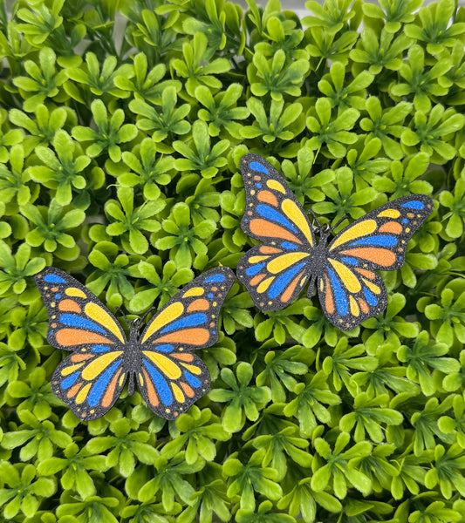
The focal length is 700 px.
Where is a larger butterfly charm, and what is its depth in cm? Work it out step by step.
Pixel: (135, 352)
Opposite edges: (51, 345), (217, 338)
Size in the image = √((217 − 51)² + (345 − 338)²) = 166 px
Actual size ≈ 4.6 cm
Distance from the camera = focal length × actual size / size in the image = 700 × 4.6 / 166 = 19.4 cm
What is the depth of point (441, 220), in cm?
21.0
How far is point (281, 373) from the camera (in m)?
0.20
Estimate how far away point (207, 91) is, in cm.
20.1
